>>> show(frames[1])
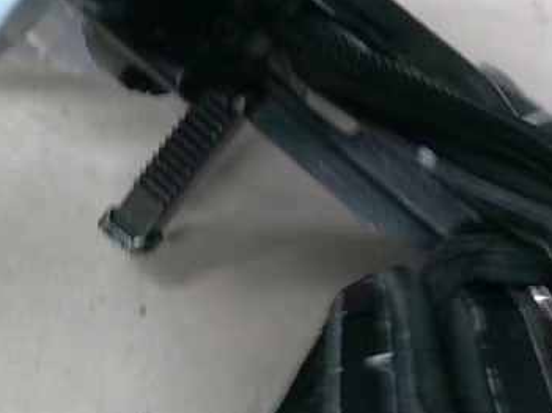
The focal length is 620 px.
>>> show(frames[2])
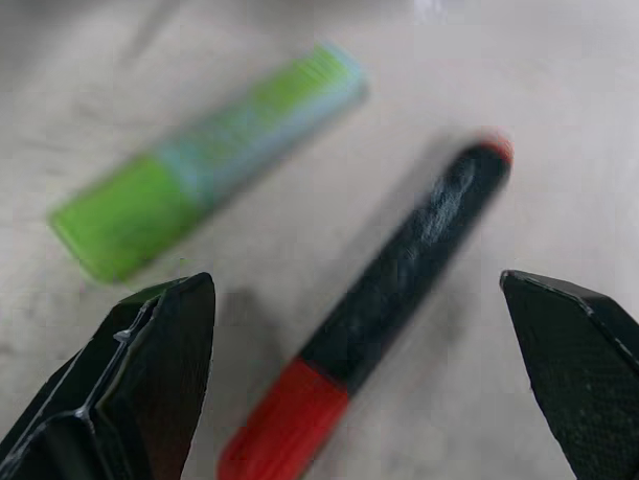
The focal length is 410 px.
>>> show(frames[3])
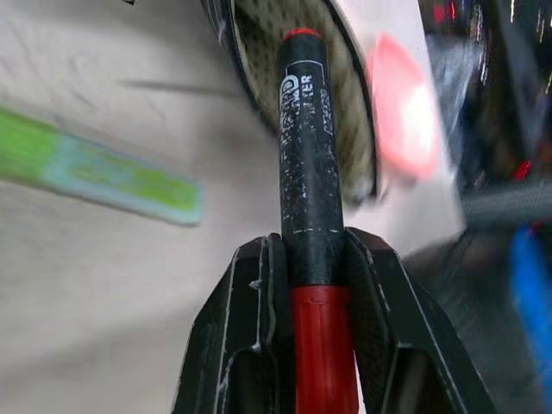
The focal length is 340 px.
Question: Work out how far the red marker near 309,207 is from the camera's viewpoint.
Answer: Roughly 9.6 cm

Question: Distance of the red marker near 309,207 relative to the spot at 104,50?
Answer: Roughly 15.5 cm

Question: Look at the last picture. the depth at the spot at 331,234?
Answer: Roughly 9.3 cm

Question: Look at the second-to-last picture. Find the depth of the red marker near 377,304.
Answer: Roughly 11.2 cm

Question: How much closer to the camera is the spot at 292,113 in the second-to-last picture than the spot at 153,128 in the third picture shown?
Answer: 5.4 cm

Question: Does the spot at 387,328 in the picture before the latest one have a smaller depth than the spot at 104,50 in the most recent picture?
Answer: Yes

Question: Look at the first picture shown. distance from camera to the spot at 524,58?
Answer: Roughly 20.0 cm

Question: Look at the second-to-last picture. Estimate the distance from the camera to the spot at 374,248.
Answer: Roughly 12.9 cm

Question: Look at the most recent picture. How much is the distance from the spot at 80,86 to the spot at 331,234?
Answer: Roughly 15.1 cm

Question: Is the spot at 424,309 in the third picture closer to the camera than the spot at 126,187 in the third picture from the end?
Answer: Yes

